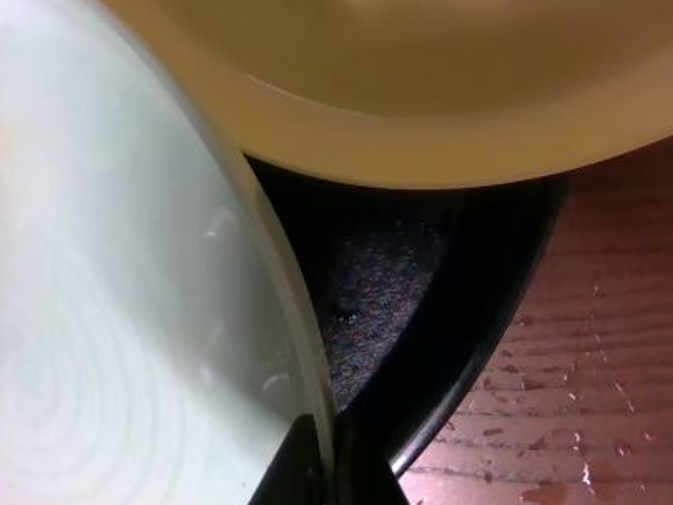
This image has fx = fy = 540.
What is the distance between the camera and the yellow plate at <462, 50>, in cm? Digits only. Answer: 12.0
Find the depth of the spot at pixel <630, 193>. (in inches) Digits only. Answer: 5.2
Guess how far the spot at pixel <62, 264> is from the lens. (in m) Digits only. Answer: 0.114
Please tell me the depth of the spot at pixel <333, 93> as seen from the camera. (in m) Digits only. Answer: 0.126
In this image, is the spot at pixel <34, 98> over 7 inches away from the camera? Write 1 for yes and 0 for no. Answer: 0
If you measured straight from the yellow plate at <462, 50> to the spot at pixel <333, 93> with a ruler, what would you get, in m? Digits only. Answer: 0.030
